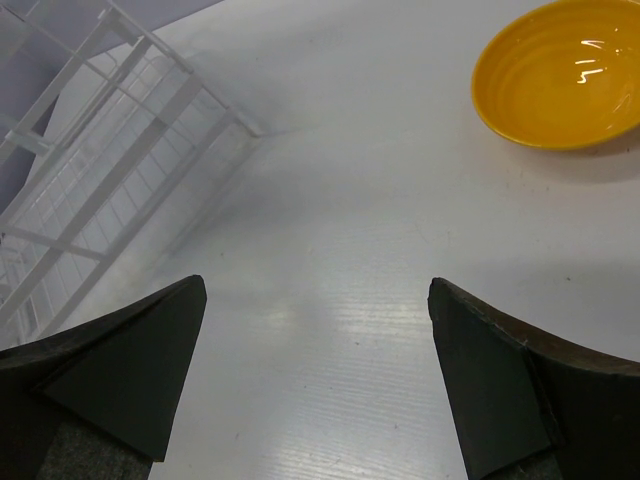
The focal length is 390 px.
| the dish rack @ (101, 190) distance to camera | 15 inches |
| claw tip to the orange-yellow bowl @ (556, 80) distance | 11 inches |
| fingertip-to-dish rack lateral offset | 9 inches left |
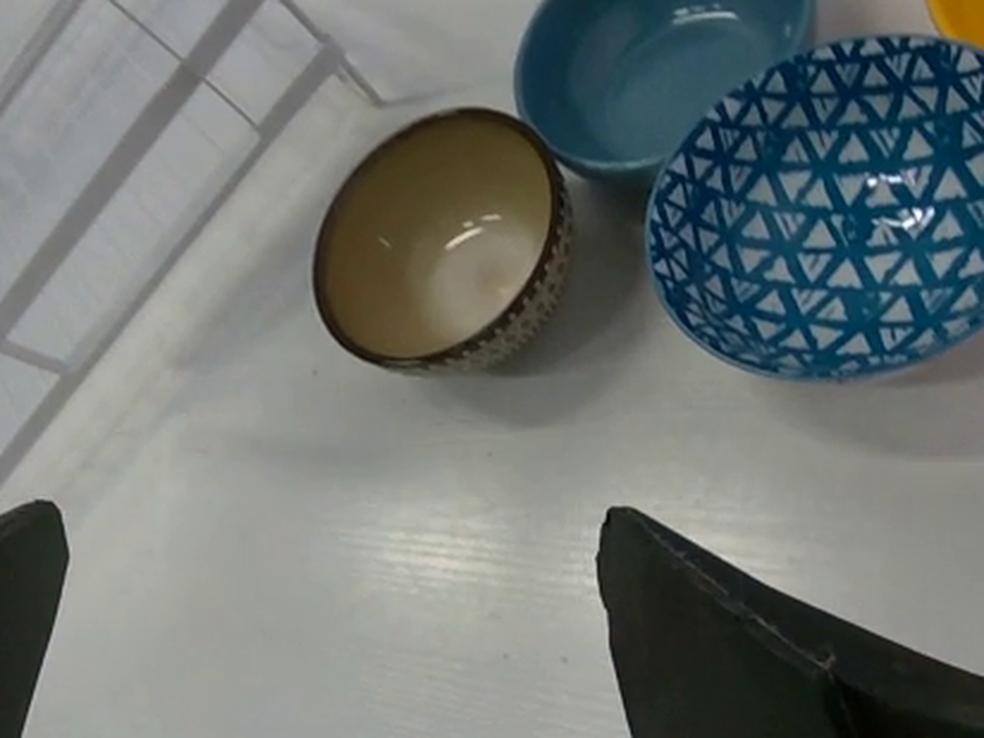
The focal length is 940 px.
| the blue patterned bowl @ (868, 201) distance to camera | 13 inches |
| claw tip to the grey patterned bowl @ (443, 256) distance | 11 inches |
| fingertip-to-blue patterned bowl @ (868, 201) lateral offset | 7 inches right |
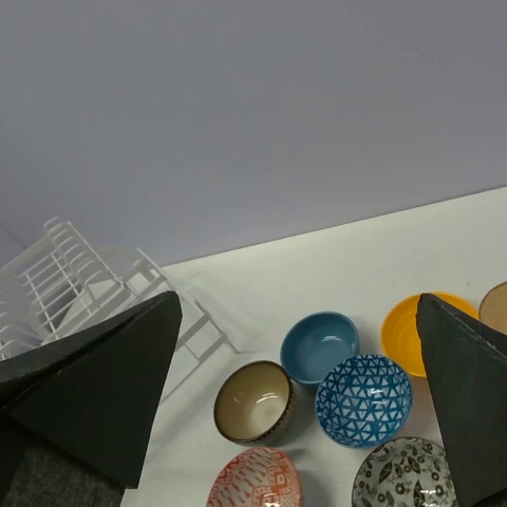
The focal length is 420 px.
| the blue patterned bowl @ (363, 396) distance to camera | 21 inches |
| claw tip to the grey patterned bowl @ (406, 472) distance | 15 inches |
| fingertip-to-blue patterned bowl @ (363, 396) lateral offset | 3 inches right |
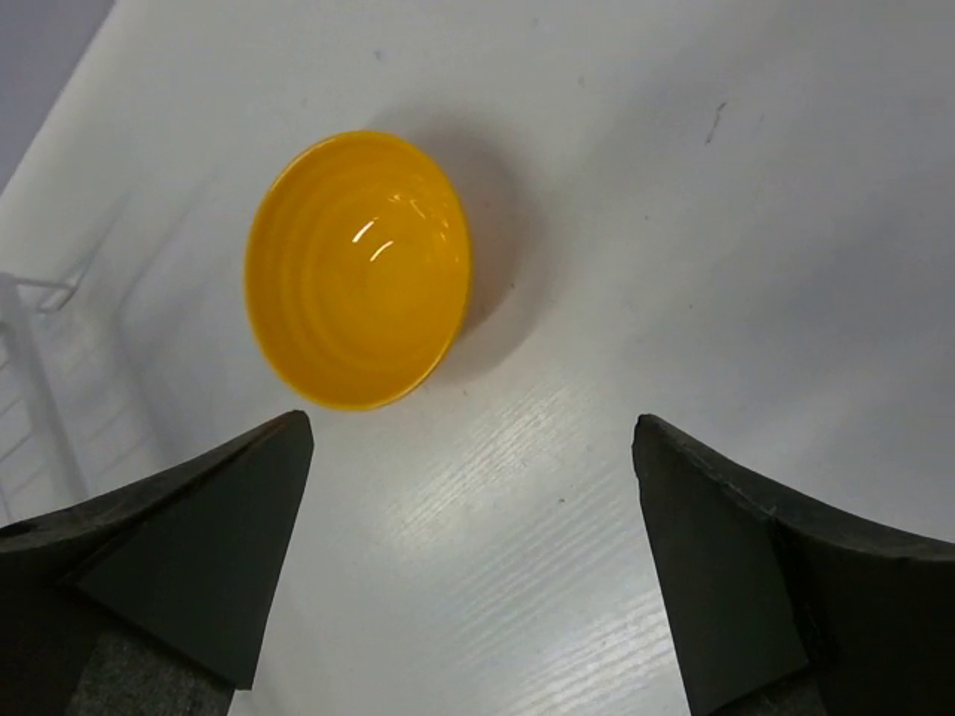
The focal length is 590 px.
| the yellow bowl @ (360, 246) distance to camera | 12 inches |
